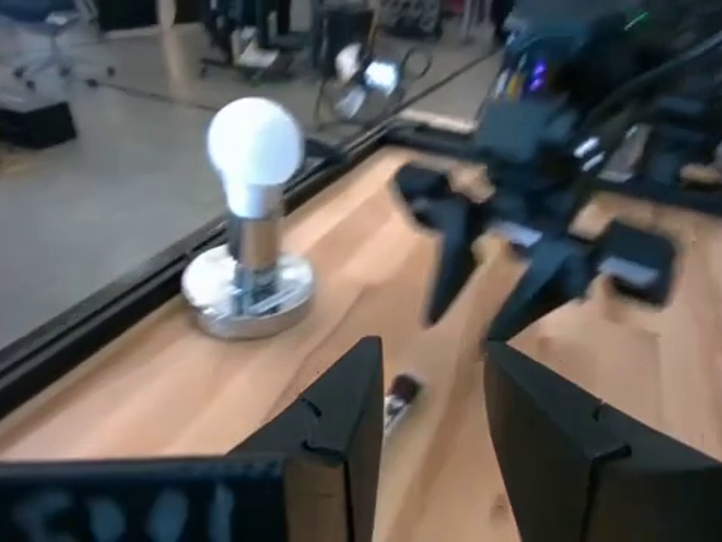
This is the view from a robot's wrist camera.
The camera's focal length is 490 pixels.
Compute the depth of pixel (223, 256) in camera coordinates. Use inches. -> Around 15.2in.
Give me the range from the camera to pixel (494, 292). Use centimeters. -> Around 40.7cm.
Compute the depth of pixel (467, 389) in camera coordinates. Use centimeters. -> Around 31.5cm.
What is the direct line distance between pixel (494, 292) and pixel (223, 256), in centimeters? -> Around 22.2cm.
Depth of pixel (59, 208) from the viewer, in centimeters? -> Around 218.7cm.
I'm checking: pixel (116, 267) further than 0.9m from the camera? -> Yep.
